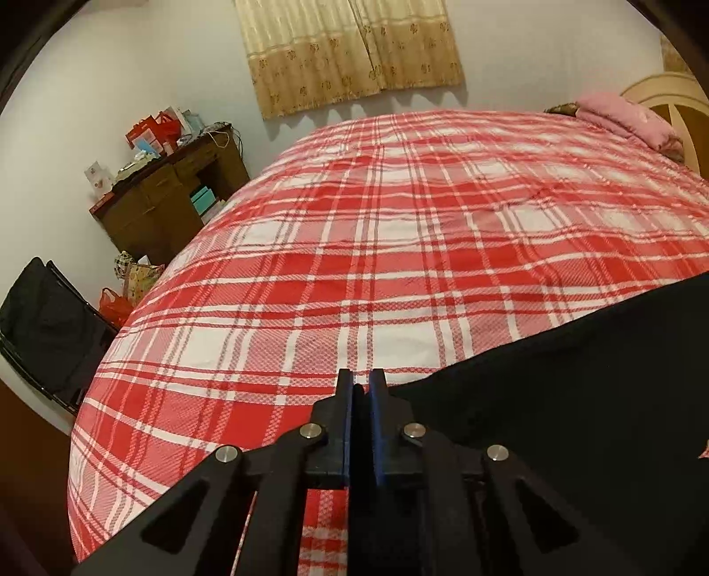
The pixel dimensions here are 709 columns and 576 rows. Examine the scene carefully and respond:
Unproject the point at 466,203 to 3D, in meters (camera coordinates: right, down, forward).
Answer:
(0.135, -0.126, 0.300)

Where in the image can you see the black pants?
(576, 377)

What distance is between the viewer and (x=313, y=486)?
2.45 inches

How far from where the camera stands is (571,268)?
0.193 metres

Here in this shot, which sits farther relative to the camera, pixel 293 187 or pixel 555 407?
pixel 293 187

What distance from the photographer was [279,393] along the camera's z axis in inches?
6.47

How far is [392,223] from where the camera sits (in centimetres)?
29.4

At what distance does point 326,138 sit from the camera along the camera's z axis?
0.790 m

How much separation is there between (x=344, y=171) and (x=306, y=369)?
0.377 m

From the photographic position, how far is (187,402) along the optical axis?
16.3cm

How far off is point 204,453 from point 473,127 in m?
0.878

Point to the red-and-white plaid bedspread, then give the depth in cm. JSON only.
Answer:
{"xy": [399, 231], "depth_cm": 28.0}

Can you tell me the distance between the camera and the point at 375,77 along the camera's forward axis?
4.440 ft

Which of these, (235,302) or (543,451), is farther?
(235,302)

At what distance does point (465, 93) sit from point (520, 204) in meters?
1.948

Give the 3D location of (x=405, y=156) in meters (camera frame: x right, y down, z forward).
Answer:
(0.093, -0.288, 0.464)

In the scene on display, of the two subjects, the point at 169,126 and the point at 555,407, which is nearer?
the point at 555,407

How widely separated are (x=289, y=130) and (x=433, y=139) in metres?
1.740

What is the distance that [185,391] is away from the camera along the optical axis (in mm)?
169
